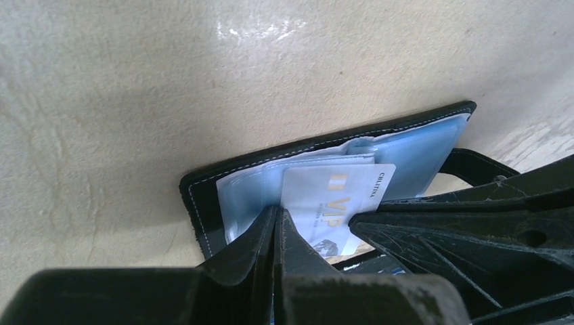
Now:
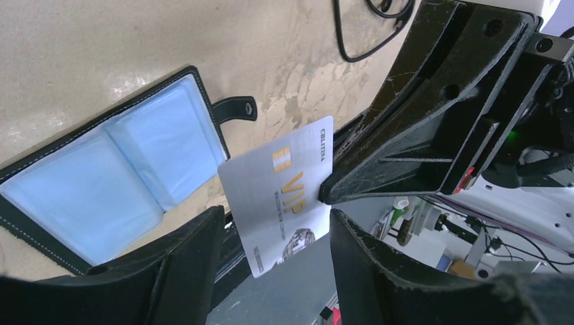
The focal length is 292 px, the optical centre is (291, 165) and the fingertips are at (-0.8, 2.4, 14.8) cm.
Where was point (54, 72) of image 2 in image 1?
[355, 60]
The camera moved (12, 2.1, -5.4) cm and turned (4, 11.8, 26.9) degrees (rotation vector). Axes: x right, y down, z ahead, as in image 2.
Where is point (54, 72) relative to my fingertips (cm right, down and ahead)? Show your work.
Same point in image 1: (355, 60)
Lens distortion: small
With the camera's turn undone = (355, 60) rotated by (-4, -11.8, -26.9) degrees = (247, 79)
Disparity in x = 247 - 54 = 193 px
Pixels from centre = 247 - 291 = -44 px
Depth = (focal length * move right - pixels from centre * move ahead) / disparity = (292 * 12 - (-44) * (-5.4)) / 193 = (3504 - 237.6) / 193 = 3266.4 / 193 = 16.9 cm
Right of the camera ≈ -13.9 cm
Down from the camera ≈ -5.5 cm
Offset = (right, down, depth) - fingertips = (-13.9, -5.5, 16.9) - (-0.8, 2.4, 14.8) = (-13.1, -7.9, 2.1) cm
Would the fingertips close on that exact spot? no
